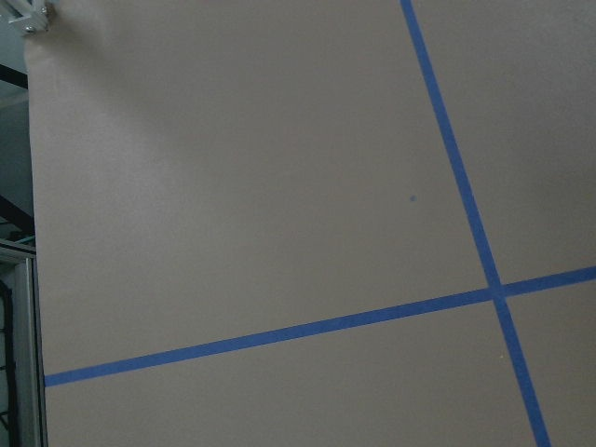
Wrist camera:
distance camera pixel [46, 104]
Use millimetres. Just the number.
472

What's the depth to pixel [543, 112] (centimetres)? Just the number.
37.8

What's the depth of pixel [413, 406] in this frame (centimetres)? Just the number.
34.6

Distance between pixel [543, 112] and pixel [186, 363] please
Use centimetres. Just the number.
38.5

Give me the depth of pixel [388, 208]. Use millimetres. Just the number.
383

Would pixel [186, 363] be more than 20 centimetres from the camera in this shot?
Yes

